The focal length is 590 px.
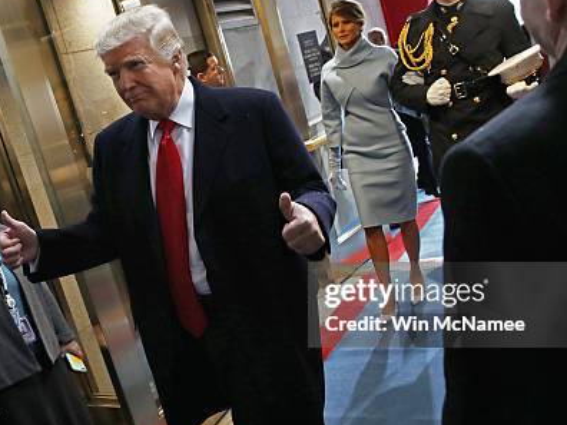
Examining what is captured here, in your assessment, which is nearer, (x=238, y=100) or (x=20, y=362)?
(x=238, y=100)

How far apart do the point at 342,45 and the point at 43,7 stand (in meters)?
1.65

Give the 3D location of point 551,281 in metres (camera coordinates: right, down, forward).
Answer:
(0.36, 0.09, 0.84)

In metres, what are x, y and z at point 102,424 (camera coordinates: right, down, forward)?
(-0.95, 1.12, 3.04)

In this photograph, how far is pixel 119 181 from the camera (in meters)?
1.81

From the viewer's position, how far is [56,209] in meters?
2.54

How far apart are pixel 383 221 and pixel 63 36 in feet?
6.66

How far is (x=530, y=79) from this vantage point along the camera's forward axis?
9.07ft

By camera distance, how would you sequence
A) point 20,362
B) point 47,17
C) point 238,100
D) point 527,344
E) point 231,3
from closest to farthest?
point 527,344 < point 238,100 < point 20,362 < point 47,17 < point 231,3

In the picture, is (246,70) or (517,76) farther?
(246,70)

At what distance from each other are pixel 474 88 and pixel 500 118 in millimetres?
2204

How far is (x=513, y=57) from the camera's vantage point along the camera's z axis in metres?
2.77

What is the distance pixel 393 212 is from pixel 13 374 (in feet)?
7.31

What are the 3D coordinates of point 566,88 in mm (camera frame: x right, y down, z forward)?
(360, -160, 791)

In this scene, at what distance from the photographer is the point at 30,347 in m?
2.25

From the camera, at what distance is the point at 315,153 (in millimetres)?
5405

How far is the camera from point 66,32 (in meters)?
2.73

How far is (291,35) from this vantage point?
5728 mm

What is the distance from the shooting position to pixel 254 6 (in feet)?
17.1

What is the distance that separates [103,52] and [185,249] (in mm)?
622

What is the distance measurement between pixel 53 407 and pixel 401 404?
152 cm

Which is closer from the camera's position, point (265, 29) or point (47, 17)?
point (47, 17)

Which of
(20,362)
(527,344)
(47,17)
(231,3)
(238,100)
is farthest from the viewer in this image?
(231,3)
